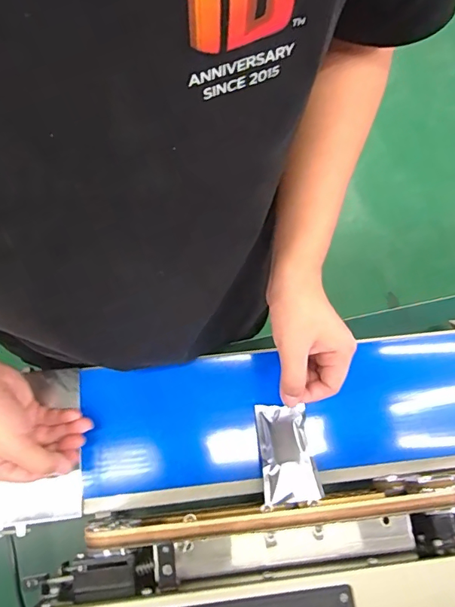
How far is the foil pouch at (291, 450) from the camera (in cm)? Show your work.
Edges: (283, 405), (294, 505)
Real span: about 10.5 cm
Span in pixels = sqrt((294 - 283)^2 + (505 - 405)^2) = 101 px
Focal length: about 450 px
Depth = focal length * real span / span in pixels = 450 * 10.5 / 101 = 46.8 cm
